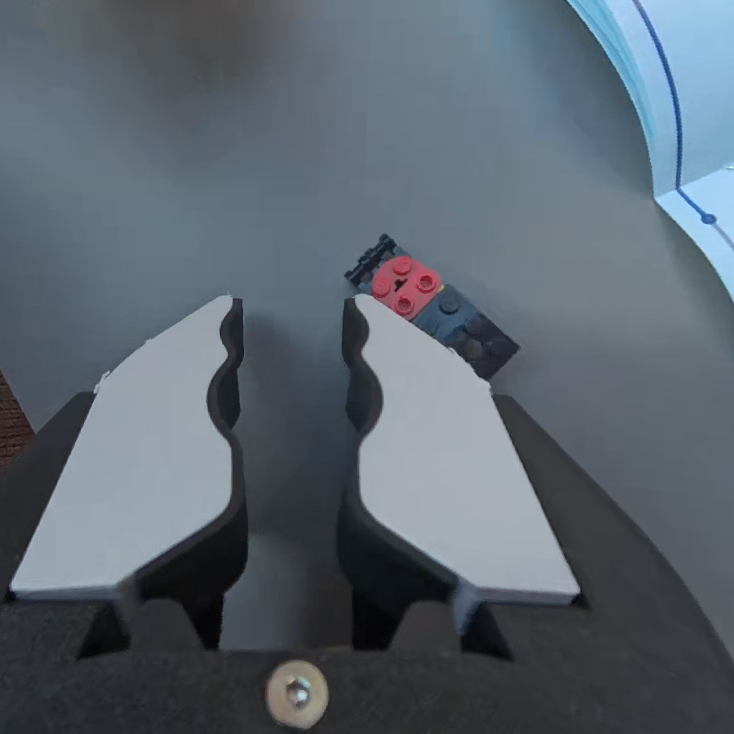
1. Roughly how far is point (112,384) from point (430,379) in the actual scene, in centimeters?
6.0 centimetres
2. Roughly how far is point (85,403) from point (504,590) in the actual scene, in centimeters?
7.1 centimetres
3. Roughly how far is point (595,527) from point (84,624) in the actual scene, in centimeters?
6.7 centimetres
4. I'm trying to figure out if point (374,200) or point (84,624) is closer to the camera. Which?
Point (84,624)
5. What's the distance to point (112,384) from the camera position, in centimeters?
8.9 centimetres
